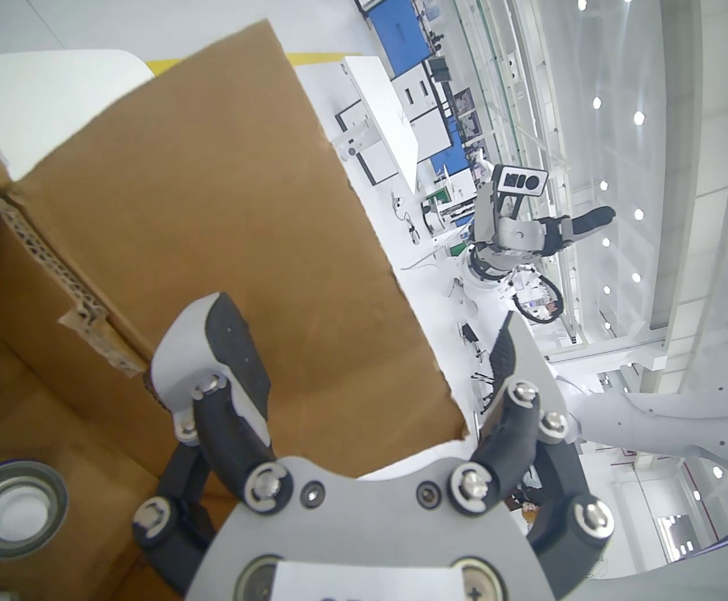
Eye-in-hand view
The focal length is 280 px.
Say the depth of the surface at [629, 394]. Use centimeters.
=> ~41.5 cm
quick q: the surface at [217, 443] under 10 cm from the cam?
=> Yes
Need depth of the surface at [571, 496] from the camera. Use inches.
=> ~2.5 in
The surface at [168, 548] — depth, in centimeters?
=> ~6.1 cm
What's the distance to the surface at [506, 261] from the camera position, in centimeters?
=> ~34.6 cm
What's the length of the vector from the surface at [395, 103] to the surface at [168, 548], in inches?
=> ~75.9 in
